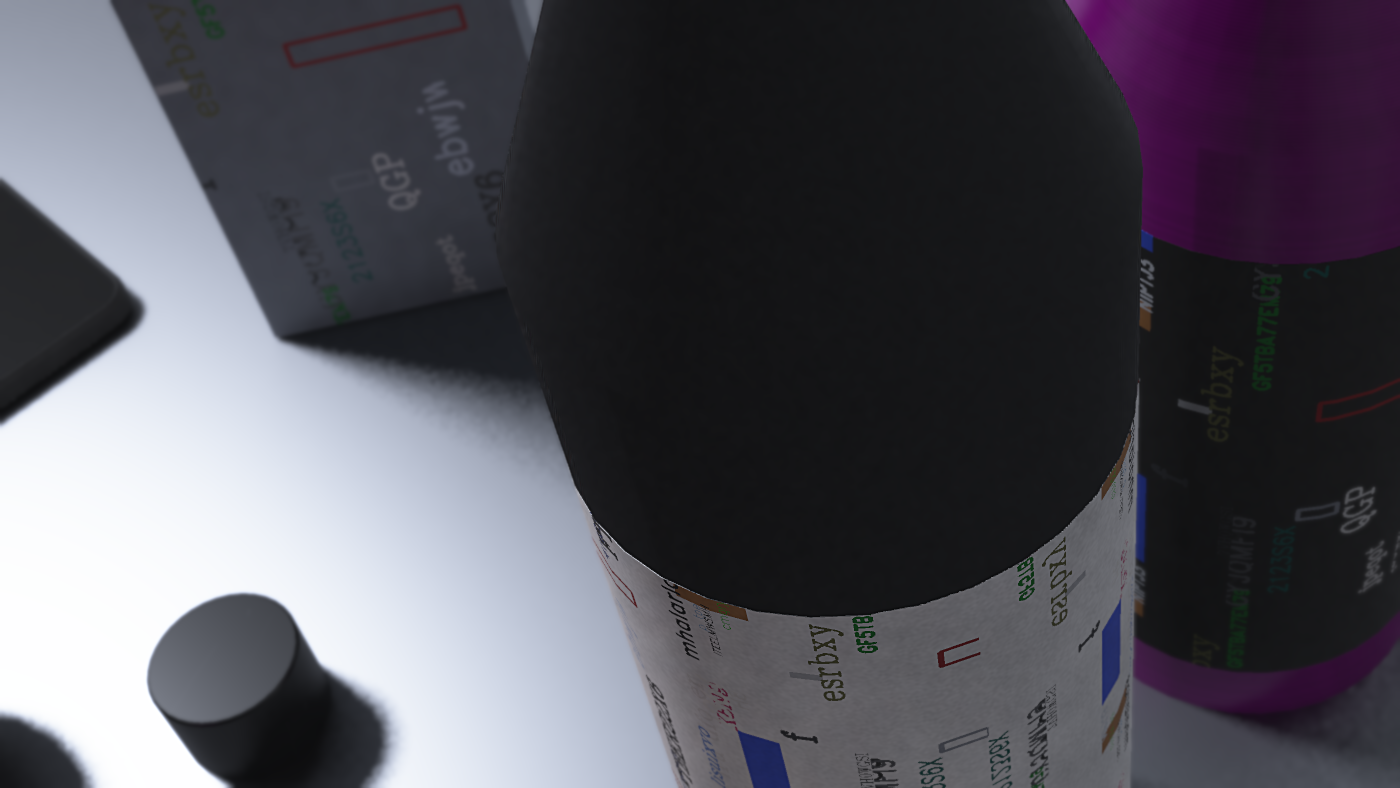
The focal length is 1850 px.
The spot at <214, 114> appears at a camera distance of 430 mm.
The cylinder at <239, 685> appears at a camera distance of 385 mm.
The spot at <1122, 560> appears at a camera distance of 247 mm.
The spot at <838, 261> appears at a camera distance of 185 mm.
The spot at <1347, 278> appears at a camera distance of 277 mm.
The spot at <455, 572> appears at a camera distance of 425 mm.
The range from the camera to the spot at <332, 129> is 438 mm.
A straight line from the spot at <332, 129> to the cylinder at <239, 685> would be 134 mm long.
